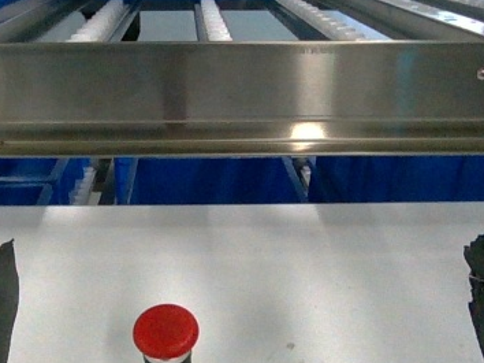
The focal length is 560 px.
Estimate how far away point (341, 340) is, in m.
0.402
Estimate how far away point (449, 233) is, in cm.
50.8
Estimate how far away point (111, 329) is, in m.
0.410
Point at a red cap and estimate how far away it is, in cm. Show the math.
Position in the image: (167, 329)
Edge pixels: (133, 332), (197, 332)
Apparent span = 197 - 133 = 64 px
Actual span ≈ 3.6 cm
Distance = focal length × actual span / apparent span = 560 × 3.6 / 64 = 31.5 cm
